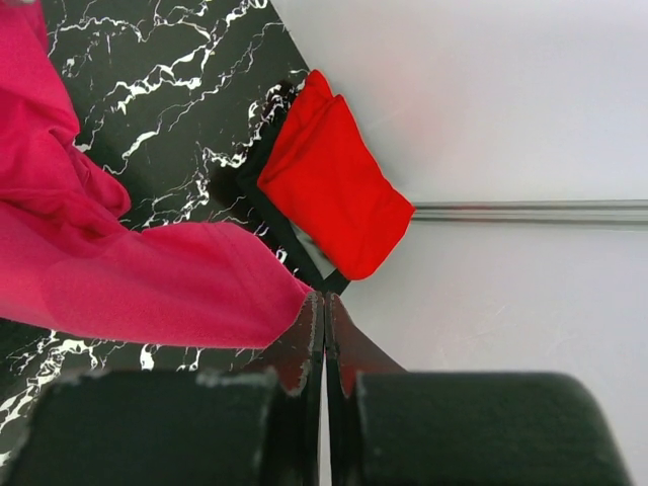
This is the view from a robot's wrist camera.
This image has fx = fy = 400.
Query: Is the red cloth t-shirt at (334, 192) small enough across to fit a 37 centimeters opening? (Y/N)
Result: Y.
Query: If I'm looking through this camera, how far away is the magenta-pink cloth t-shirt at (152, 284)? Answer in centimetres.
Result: 23.2 centimeters.
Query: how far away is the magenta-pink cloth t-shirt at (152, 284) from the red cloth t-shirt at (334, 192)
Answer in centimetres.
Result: 34.8 centimeters.
